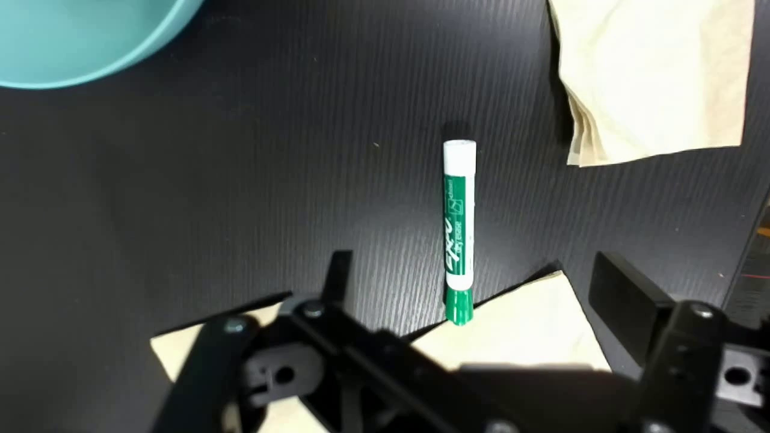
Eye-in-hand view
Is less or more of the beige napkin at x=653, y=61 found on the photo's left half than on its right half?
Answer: less
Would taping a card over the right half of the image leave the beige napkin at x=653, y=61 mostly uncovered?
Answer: no
